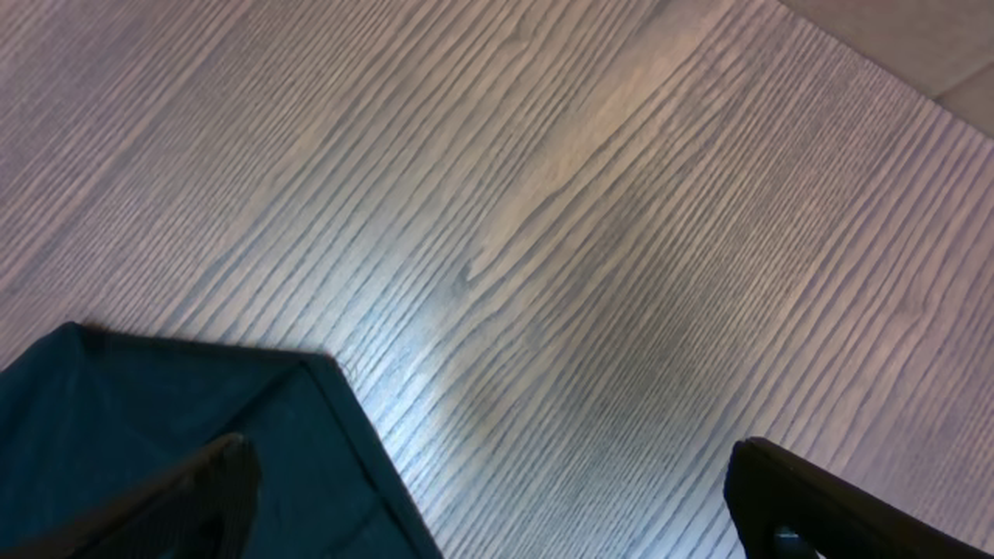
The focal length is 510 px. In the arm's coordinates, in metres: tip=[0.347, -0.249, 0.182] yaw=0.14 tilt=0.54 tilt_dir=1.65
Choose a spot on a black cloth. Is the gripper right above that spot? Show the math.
Black cloth: at (118, 401)
Where the gripper would land: (482, 377)
Error right in the image ≈ -0.201 m
Error up in the image ≈ -0.015 m
Image right, in the arm's axes = (cos(yaw), sin(yaw)) = (cos(0.14), sin(0.14)) = (0.990, 0.140)
Image up, in the arm's axes = (-sin(yaw), cos(yaw)) = (-0.140, 0.990)
Move = error right * image right + error up * image up = -0.201 * (0.990, 0.140) + (-0.015) * (-0.140, 0.990) = (-0.197, -0.043) m
New position = tip + move = (0.347, -0.249) + (-0.197, -0.043) = (0.150, -0.292) m
Distance to move = sqrt((-0.197)^2 + (-0.043)^2) = 0.202 m
Lined up (within 0.02 m)? 0.202 >= 0.02, so no
